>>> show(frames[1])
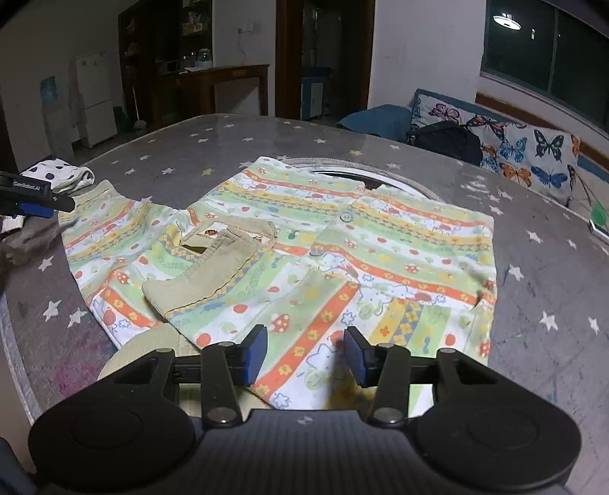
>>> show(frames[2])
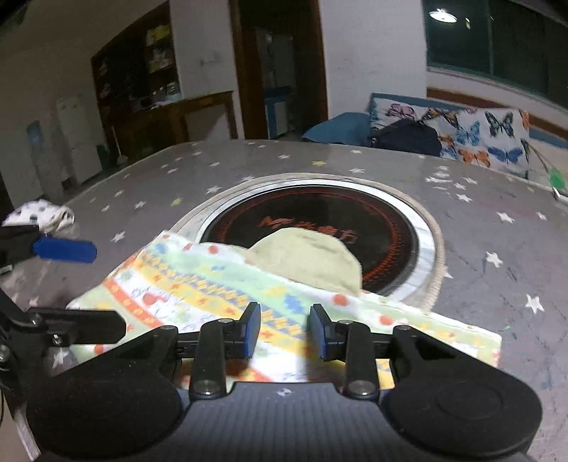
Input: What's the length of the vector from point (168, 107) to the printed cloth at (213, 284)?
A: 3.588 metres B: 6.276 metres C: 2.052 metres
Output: C
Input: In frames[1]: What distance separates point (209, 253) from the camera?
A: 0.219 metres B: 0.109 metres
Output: A
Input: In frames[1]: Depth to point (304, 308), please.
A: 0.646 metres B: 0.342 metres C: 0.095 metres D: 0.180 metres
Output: D
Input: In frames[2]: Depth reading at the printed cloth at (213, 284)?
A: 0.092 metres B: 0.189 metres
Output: B
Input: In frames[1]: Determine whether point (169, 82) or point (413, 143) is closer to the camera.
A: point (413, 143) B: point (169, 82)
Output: A
